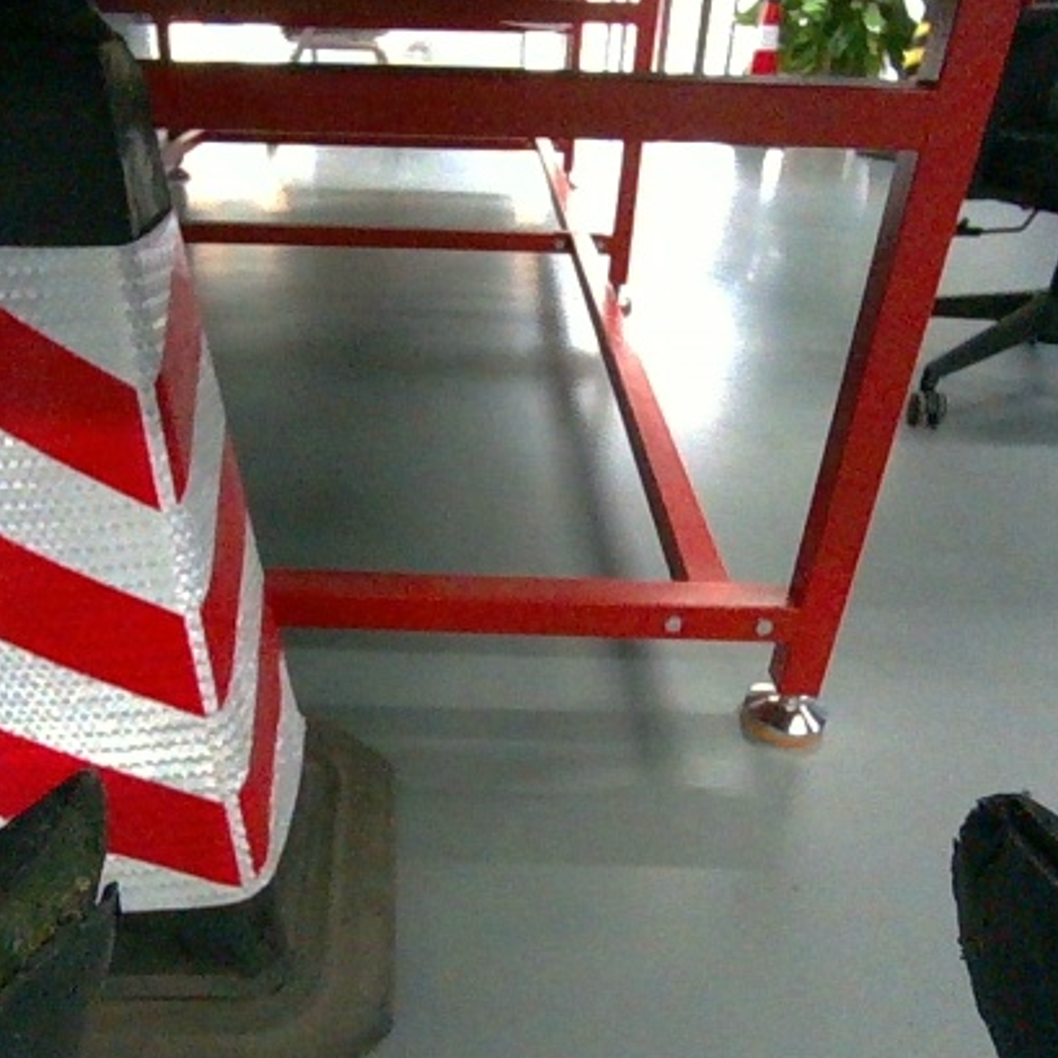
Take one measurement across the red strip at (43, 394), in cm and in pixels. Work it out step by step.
Physical size ≈ 5.3 cm
Edge pixels: (18, 436), (69, 352)
Size in the image = √((69 - 18)² + (436 - 352)²) = 98 px
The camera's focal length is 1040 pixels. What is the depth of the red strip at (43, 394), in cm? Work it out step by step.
Depth = focal length · physical size / size in the image = 1040 · 5.3 / 98 = 56.2 cm
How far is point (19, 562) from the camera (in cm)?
56.1
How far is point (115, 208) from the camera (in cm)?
49.7
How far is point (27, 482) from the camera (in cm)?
54.4
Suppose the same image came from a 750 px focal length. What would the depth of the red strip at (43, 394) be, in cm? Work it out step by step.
Depth = focal length · physical size / size in the image = 750 · 5.3 / 98 = 40.6 cm
